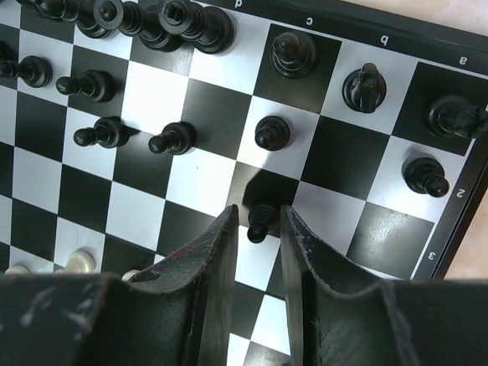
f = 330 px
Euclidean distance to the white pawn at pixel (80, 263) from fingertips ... 114 mm
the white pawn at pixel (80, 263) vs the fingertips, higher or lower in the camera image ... lower
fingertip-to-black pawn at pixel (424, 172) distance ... 72 mm
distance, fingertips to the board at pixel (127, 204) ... 76 mm
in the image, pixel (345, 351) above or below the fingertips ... below
